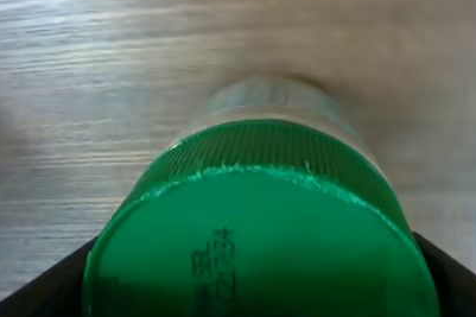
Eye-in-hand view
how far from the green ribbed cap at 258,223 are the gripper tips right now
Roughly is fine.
Around 3 centimetres.
